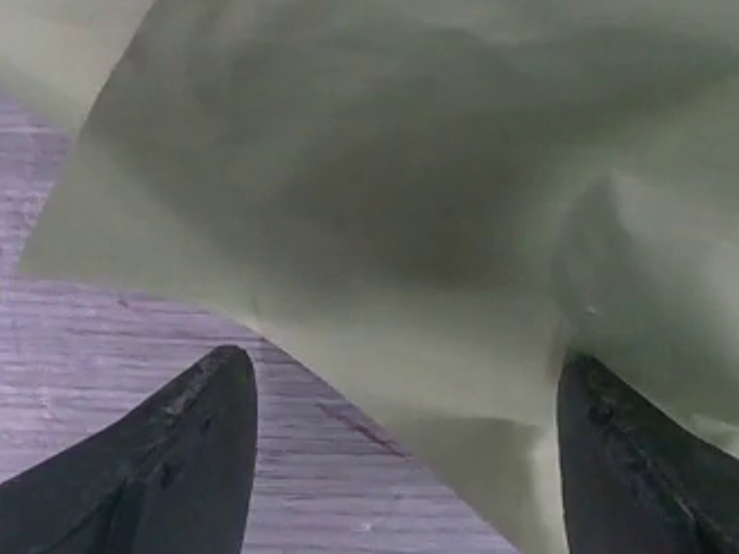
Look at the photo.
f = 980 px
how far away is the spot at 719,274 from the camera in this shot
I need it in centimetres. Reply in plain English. Looks like 14.8 cm.
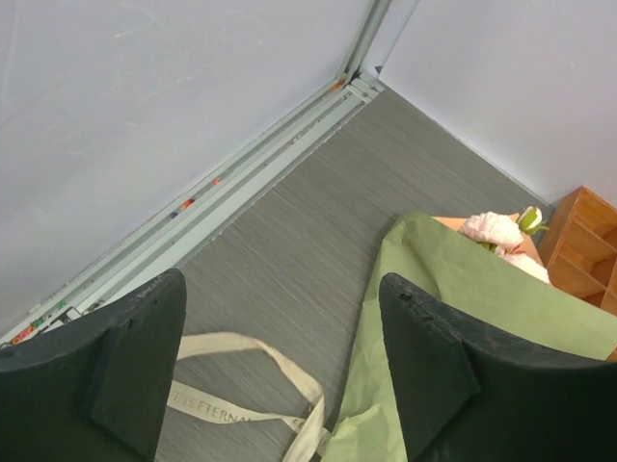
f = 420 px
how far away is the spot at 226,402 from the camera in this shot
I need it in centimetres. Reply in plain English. Looks like 43.3 cm.
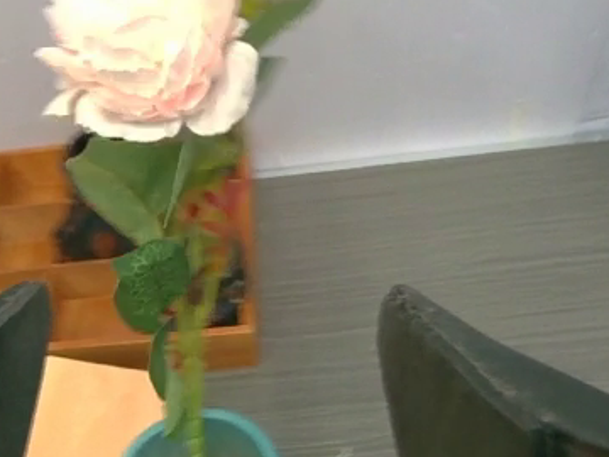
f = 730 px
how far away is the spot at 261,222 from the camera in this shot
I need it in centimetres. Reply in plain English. Looks like 70.5 cm.
